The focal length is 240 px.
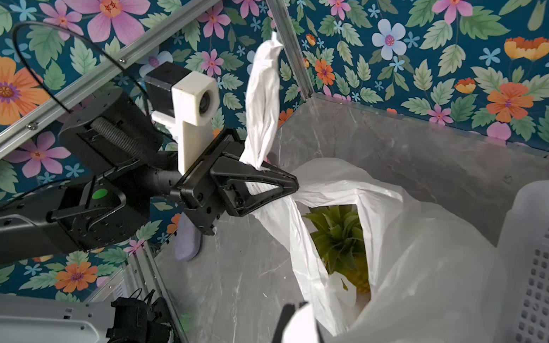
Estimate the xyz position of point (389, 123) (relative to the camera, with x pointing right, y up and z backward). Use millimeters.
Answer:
(318, 121, -636)

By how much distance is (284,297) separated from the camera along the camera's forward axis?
18.69 inches

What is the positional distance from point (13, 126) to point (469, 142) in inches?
36.94

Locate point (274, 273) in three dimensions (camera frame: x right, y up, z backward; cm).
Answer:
(0.4, -21.0, -51.6)

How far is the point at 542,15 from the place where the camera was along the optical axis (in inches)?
12.75

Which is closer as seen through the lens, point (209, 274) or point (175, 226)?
point (209, 274)

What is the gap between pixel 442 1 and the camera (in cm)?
40.9

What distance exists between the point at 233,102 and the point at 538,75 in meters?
0.700

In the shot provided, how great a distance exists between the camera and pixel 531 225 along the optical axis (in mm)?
315

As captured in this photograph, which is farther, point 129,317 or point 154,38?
point 154,38

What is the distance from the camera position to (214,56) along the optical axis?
2.292ft

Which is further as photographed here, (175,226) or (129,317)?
(175,226)

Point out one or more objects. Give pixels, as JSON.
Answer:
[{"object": "pineapple", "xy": [338, 240]}]

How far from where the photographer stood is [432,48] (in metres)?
0.474

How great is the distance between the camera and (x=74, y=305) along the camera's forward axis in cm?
40.5

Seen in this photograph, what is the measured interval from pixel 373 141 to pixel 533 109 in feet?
0.989

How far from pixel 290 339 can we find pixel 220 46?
747 mm

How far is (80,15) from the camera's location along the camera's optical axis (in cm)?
52.2
